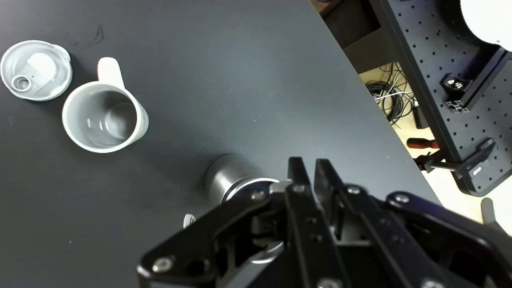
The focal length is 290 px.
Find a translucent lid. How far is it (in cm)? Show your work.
Pixel: (36, 72)
Edge pixels: (36, 40), (36, 100)
Size in the image = 100 - 40 = 60 px
Physical size ≈ 8.9 cm
Distance = focal length * physical size / size in the image = 290 * 8.9 / 60 = 43.0 cm
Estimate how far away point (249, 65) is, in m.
0.51
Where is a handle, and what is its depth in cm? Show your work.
Pixel: (109, 70)
Edge pixels: (105, 57), (112, 84)
Size in the image = sqrt((112 - 105)^2 + (84 - 57)^2) = 28 px
Physical size ≈ 3.7 cm
Distance = focal length * physical size / size in the image = 290 * 3.7 / 28 = 38.3 cm
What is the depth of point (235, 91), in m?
0.51
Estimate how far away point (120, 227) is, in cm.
47.8
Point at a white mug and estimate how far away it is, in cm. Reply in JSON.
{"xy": [105, 119], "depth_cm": 45.3}
